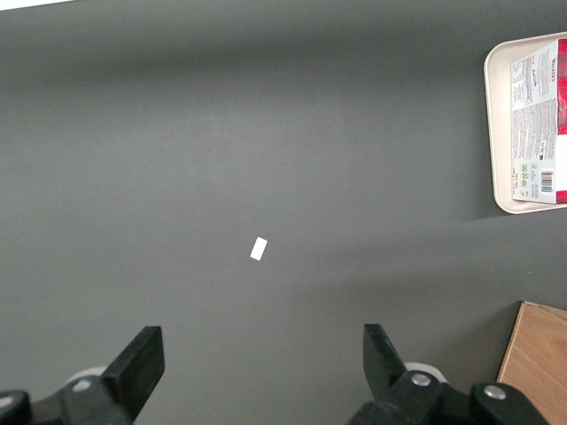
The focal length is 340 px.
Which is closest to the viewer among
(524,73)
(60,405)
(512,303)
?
(60,405)

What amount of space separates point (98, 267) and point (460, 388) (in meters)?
0.673

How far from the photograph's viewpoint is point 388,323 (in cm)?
59.4

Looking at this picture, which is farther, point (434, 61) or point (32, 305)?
point (32, 305)

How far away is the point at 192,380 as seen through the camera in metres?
0.614

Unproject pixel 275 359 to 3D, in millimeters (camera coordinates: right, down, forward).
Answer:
(-19, 249, 601)

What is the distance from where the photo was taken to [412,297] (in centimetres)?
57.6

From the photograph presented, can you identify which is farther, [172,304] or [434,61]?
[172,304]

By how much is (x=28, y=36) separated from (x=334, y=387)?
773 mm

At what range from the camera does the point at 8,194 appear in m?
0.579

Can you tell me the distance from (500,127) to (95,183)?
2.161ft

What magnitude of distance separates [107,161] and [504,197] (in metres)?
0.646

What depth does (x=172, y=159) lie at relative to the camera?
0.564 meters

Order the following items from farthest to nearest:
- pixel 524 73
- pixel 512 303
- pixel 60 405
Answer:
pixel 512 303, pixel 524 73, pixel 60 405

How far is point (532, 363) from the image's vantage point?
52.0 cm

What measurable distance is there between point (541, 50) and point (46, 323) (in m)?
0.882

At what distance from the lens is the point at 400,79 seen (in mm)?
534

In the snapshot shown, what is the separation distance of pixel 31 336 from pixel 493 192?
0.826 meters

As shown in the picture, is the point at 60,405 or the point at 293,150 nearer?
the point at 60,405

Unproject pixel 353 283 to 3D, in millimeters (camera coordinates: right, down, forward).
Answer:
(114, 112, 577)

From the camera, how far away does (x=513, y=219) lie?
551 mm

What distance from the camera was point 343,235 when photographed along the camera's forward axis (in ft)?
1.859

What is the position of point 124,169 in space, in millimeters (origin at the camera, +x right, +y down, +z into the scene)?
(-268, -79, 569)
